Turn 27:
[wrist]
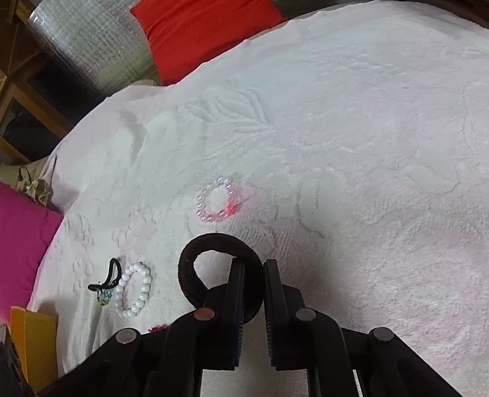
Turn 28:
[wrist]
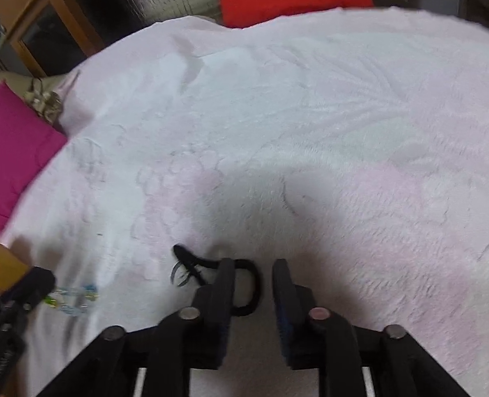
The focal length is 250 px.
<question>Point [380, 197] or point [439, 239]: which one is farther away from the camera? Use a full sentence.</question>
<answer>Between point [380, 197] and point [439, 239], the object deeper in the scene is point [380, 197].</answer>
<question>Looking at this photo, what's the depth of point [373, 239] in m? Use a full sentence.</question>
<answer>Point [373, 239] lies at roughly 0.131 meters from the camera.</answer>
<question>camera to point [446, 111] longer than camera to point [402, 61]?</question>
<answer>no</answer>
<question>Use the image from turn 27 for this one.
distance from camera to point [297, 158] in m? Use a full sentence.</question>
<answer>The picture puts point [297, 158] at a depth of 0.230 meters.</answer>
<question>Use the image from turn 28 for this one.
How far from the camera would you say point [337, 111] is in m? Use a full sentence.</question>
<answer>The z-distance from the camera to point [337, 111] is 0.197 meters.</answer>
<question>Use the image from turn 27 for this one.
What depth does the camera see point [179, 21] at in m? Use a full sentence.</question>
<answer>The camera sees point [179, 21] at a depth of 0.605 meters.</answer>
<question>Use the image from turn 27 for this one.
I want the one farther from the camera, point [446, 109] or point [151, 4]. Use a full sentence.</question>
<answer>Between point [446, 109] and point [151, 4], the one lying at greater depth is point [151, 4].</answer>
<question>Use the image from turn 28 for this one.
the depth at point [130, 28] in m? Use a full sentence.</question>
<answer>The distance between the lens and point [130, 28] is 0.767 meters.</answer>
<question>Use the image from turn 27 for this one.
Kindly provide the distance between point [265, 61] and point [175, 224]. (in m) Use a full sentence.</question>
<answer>As the crow flies, point [265, 61] to point [175, 224] is 0.301 meters.</answer>
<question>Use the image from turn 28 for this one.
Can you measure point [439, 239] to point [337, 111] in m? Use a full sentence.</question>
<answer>The distance separating point [439, 239] and point [337, 111] is roughly 0.133 meters.</answer>
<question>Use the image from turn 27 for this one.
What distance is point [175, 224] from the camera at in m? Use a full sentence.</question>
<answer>The distance from the camera to point [175, 224] comes out to 0.267 meters.</answer>
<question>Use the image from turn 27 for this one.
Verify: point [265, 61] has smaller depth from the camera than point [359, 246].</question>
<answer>no</answer>
